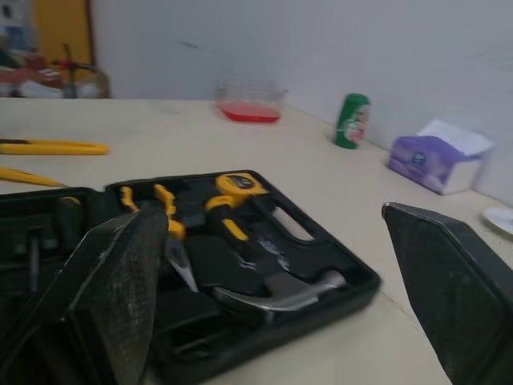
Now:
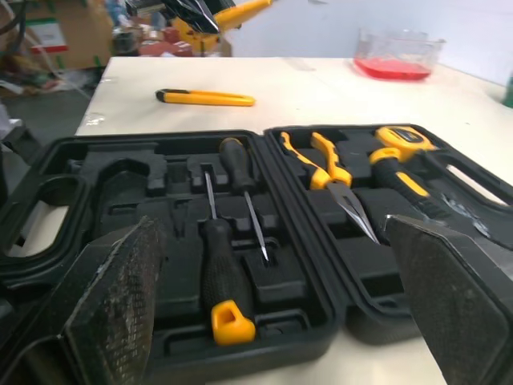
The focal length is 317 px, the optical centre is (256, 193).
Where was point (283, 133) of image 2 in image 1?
[124, 188]
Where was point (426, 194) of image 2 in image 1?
[246, 238]
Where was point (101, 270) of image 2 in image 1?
on the gripper
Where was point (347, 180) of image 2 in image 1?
[179, 232]
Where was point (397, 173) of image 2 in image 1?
[225, 220]
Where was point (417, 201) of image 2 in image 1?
[237, 246]
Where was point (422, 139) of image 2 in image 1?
[253, 185]
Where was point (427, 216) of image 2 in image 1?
[243, 259]
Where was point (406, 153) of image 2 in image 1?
[239, 199]
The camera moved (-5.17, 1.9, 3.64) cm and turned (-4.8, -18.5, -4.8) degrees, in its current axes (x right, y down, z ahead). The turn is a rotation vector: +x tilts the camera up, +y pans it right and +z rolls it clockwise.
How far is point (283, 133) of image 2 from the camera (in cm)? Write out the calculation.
In image 1: (124, 188)
Lens distortion: small
Corrected for the turn = (124, 188) rotated by (4.8, 18.5, 4.8) degrees = (235, 156)
Parallax in x = 235 - 283 = -48 px
Pixels from centre = 235 - 256 = -21 px
Depth = (focal length × move right - pixels from centre × move ahead) / parallax = (317 × (-5.17) - (-21) × 3.64) / (-48) = (-1638.89 - (-76.44)) / (-48) = -1562.45 / (-48) = 32.6 cm
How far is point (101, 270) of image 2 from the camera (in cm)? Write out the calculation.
In image 1: it moves with the camera, so can't triangulate
Depth by eye ≈ 6.4 cm
